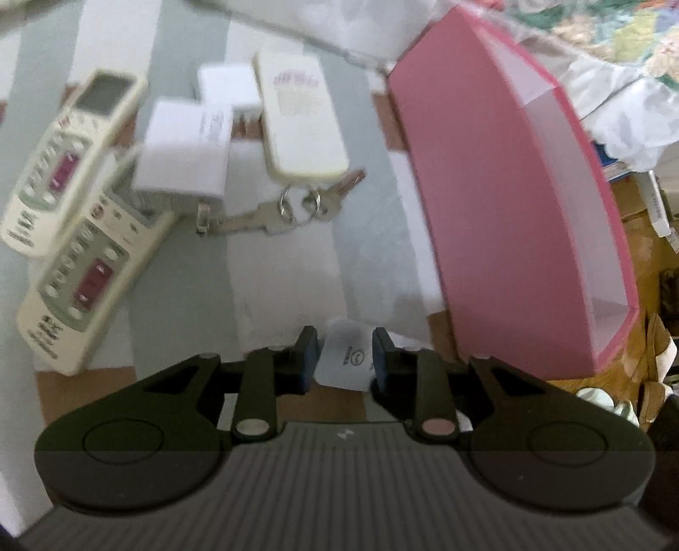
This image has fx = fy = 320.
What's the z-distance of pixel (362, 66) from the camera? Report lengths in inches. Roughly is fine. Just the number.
10
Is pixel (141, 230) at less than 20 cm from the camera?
Yep.
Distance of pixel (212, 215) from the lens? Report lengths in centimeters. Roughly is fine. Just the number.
18
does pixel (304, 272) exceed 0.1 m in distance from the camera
Yep.
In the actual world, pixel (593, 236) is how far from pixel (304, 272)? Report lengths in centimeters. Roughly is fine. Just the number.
32
